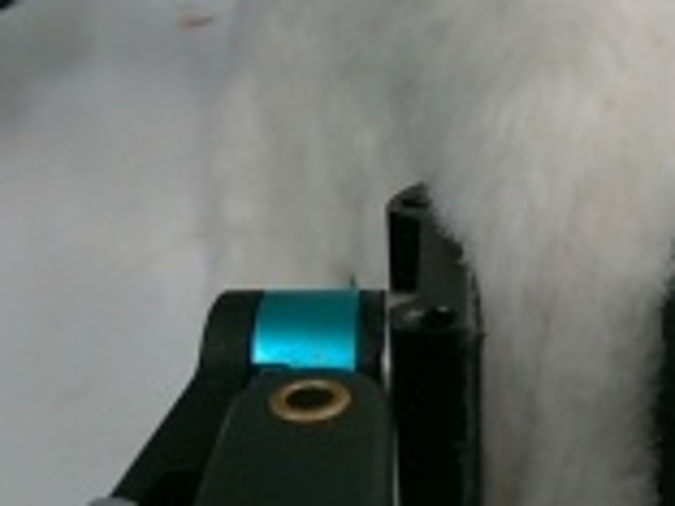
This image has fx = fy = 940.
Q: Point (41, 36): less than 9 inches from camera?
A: nope
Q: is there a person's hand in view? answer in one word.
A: no
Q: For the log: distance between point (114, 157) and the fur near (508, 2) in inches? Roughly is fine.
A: 7 inches
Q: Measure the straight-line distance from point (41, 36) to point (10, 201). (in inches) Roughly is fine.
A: 3 inches
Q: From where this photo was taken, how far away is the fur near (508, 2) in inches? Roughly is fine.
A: 4 inches
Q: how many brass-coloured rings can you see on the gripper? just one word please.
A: one
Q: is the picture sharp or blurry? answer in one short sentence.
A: it's fairly blurry, with soft edges and little fine detail.
